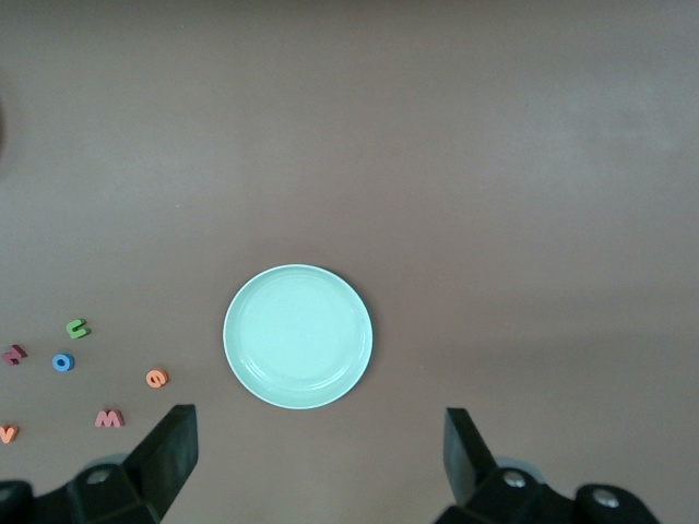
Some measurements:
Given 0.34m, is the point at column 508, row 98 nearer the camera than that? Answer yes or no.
no
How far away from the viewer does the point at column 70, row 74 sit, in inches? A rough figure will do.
The point at column 70, row 74 appears at a camera distance of 22in.
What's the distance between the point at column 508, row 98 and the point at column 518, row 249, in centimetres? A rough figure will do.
Measured in 3D, the distance from the point at column 508, row 98 to the point at column 518, row 249 is 20cm.
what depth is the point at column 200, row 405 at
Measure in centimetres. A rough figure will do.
From where the picture was taken, the point at column 200, row 405 is about 60cm away.
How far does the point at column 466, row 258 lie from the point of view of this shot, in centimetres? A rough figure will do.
The depth of the point at column 466, row 258 is 57cm.
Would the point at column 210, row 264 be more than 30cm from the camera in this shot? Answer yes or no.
yes
